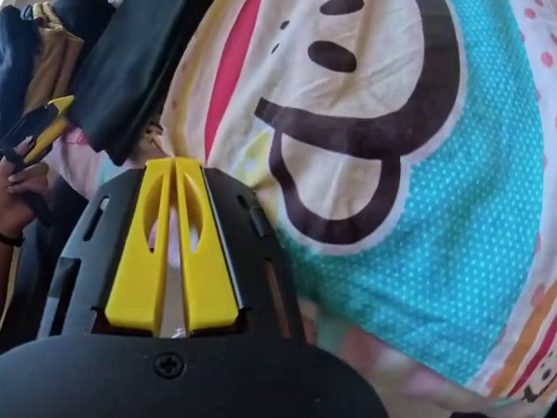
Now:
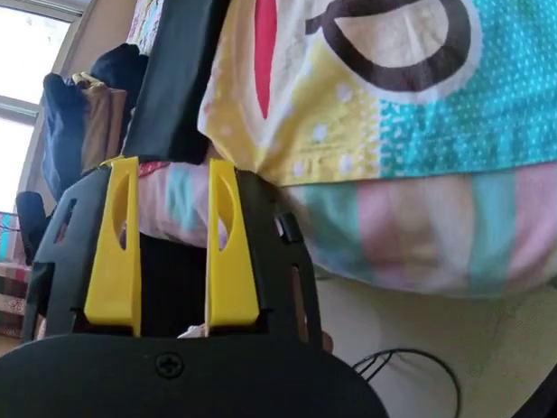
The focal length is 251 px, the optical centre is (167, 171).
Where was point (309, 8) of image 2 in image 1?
[270, 87]
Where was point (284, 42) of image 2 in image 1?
[235, 109]
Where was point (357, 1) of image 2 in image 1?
[309, 125]
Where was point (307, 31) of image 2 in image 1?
[257, 111]
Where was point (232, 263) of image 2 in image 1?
moved
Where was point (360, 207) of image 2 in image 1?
hidden
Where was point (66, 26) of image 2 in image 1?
out of view
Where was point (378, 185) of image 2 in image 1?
hidden
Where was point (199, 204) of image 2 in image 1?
hidden
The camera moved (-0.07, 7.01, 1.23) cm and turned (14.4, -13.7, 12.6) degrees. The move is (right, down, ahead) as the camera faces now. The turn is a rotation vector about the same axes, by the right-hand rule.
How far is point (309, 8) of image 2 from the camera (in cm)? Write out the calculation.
Same point in image 1: (270, 87)
Lens distortion: too large to triangulate
Estimated depth ≈ 12.7 cm
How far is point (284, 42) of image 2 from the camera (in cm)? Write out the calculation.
Same point in image 1: (235, 109)
Lens distortion: too large to triangulate
Estimated depth ≈ 14.6 cm
